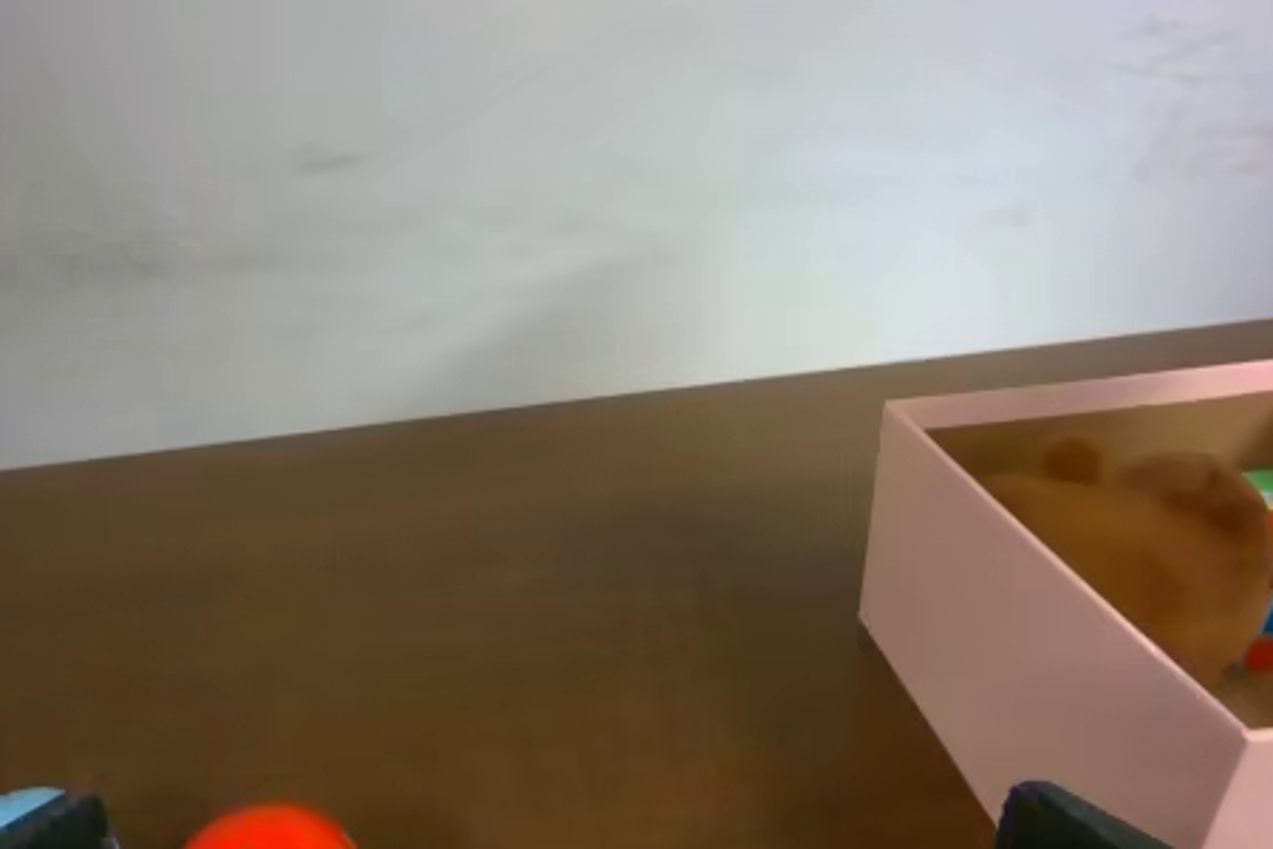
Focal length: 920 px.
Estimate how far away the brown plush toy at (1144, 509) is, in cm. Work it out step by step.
True span ≈ 8.8 cm
Opposite edges: (1068, 439), (1263, 619)
Span in pixels = √((1263 - 1068)² + (619 - 439)²) = 265 px
Distance from the camera = focal length × true span / span in pixels = 920 × 8.8 / 265 = 30.6 cm
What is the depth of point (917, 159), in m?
0.60
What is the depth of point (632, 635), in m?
0.40
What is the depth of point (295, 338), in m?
0.59
